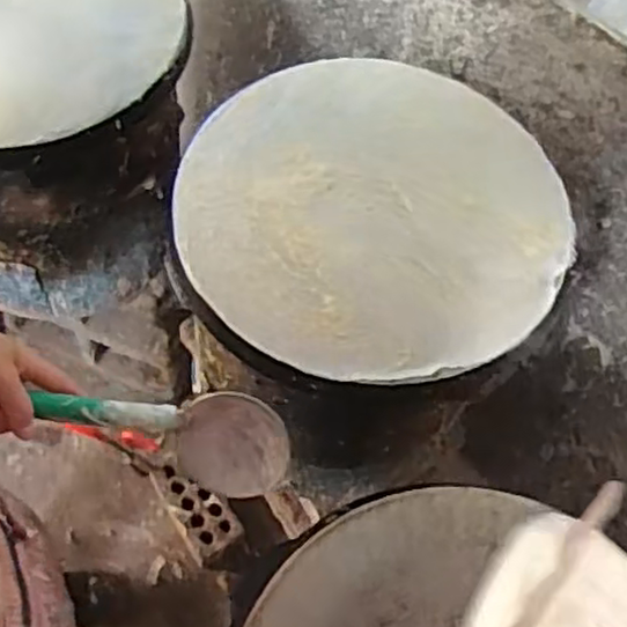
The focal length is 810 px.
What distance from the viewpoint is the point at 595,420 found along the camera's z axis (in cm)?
129.8

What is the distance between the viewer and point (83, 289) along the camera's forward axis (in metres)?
1.109

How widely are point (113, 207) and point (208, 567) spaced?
751 millimetres

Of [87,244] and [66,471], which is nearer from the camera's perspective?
[87,244]

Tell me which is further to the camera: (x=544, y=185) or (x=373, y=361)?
(x=544, y=185)

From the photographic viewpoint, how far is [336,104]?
852mm

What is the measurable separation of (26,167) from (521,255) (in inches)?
20.13

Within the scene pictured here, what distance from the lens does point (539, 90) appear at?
1011 millimetres

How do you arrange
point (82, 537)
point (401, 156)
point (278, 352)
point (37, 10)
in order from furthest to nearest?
1. point (82, 537)
2. point (37, 10)
3. point (401, 156)
4. point (278, 352)

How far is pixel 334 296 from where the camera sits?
2.457 ft

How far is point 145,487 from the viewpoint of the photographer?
1529 mm

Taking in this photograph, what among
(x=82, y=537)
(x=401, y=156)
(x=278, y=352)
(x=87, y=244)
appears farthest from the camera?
(x=82, y=537)

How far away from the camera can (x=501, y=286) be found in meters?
0.771

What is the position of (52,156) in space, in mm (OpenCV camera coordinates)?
(-272, -163, 823)

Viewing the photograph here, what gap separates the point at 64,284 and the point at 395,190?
512 millimetres

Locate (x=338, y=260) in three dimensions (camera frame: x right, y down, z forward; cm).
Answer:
(2.3, -5.0, 76.4)

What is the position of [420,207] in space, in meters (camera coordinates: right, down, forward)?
(0.104, -0.104, 0.797)

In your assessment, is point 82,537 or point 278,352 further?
point 82,537

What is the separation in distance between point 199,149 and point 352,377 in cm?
29.2

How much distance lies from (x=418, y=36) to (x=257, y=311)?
565mm

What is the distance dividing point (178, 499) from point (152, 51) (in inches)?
31.96

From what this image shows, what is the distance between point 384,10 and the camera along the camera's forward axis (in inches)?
44.57

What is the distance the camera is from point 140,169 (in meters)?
0.963
